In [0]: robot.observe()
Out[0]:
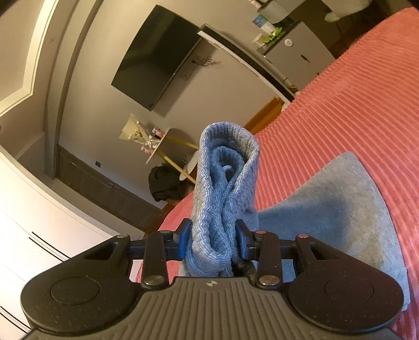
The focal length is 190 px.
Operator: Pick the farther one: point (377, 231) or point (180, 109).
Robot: Point (180, 109)
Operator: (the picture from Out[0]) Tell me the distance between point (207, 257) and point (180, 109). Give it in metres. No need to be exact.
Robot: 2.1 m
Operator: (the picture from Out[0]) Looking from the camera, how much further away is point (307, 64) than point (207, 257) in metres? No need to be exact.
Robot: 1.0 m
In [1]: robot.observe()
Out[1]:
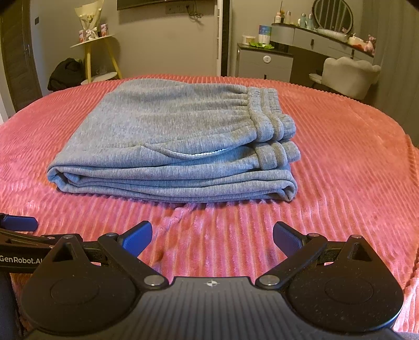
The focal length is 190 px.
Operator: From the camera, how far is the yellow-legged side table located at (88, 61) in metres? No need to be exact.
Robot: 1.3 m
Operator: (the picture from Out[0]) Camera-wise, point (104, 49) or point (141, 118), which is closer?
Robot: Point (104, 49)
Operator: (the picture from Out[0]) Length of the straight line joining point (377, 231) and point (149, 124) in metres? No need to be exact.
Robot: 2.3 m
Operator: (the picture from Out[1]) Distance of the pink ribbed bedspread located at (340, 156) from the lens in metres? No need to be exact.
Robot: 0.3 m
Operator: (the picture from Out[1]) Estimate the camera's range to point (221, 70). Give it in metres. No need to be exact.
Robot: 1.4 m
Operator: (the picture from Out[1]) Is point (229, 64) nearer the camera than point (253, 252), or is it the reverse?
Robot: Point (253, 252)
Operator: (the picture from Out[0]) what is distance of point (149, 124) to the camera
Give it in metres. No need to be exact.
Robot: 2.2 m
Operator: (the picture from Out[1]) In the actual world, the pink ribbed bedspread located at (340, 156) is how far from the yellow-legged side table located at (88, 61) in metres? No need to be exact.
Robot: 2.0 m
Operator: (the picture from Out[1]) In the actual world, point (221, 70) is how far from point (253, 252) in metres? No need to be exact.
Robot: 1.6 m
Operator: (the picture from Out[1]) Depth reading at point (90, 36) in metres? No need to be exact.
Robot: 1.1 m
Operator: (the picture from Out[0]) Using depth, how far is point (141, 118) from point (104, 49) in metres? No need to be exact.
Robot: 1.0 m
